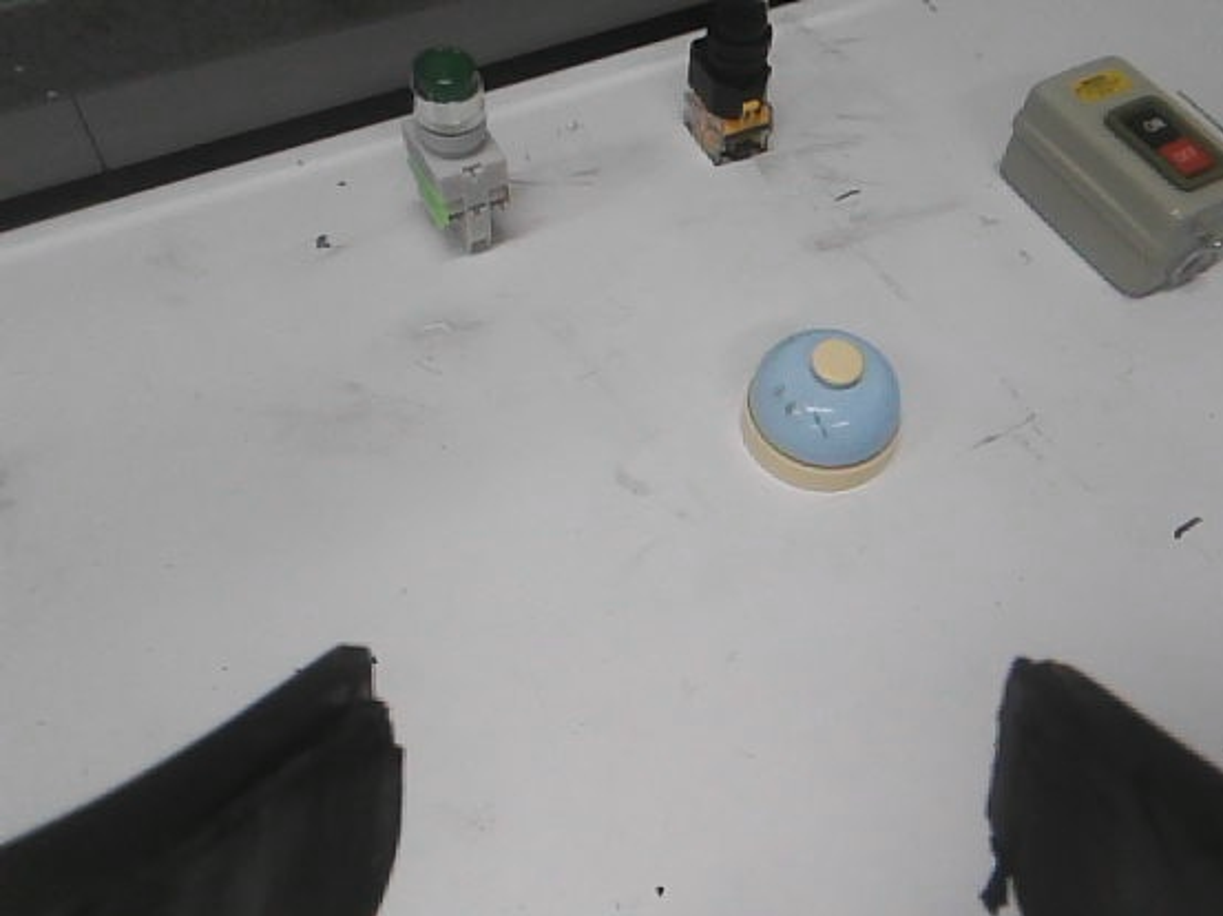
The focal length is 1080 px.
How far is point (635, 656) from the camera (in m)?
0.38
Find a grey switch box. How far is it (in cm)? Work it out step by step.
Pixel: (1122, 171)
Opposite edges: (1030, 92), (1217, 255)
Apparent size = √((1217 - 1030)² + (255 - 92)²) = 248 px
Actual size ≈ 10.9 cm
Depth = focal length · actual size / apparent size = 1080 · 10.9 / 248 = 47.5 cm
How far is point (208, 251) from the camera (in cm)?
45.3
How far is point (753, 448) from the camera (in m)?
0.42
